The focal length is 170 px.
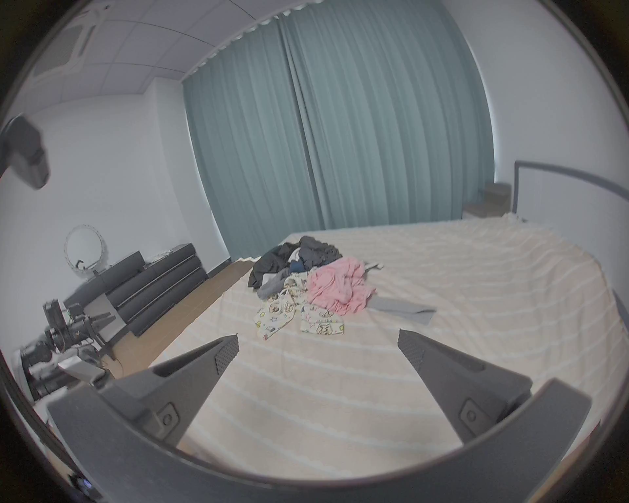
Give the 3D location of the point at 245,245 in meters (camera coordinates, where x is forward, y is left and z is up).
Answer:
(2.258, 0.948, 0.084)

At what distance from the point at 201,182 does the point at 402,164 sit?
2419 millimetres

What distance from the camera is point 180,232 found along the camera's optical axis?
6.142ft

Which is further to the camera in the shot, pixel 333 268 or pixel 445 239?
pixel 445 239

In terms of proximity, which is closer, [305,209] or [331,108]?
[331,108]

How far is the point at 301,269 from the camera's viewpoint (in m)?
0.728

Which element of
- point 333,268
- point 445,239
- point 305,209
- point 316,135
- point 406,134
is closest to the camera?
point 333,268

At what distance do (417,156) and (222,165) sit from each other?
210.4 cm

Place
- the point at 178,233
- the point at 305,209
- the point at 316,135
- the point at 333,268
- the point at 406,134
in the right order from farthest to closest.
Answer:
the point at 178,233 > the point at 305,209 > the point at 316,135 > the point at 406,134 > the point at 333,268

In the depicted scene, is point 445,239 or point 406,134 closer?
point 445,239

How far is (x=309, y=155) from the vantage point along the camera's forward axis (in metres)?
1.456

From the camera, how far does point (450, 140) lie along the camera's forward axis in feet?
3.351

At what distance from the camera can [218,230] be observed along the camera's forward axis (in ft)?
7.411

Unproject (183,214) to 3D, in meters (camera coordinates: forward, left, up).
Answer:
(1.768, 1.628, 0.455)

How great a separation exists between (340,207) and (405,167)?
2.258 feet

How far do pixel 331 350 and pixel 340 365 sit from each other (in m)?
0.058

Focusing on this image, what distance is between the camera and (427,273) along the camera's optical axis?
625 millimetres

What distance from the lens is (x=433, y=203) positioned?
129.2cm

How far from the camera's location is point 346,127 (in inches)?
49.21

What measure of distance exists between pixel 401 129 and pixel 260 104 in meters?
1.369

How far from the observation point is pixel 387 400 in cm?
27.7

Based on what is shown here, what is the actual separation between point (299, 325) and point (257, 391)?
0.250 meters

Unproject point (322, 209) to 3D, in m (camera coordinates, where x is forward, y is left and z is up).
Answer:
(1.621, -0.084, 0.405)
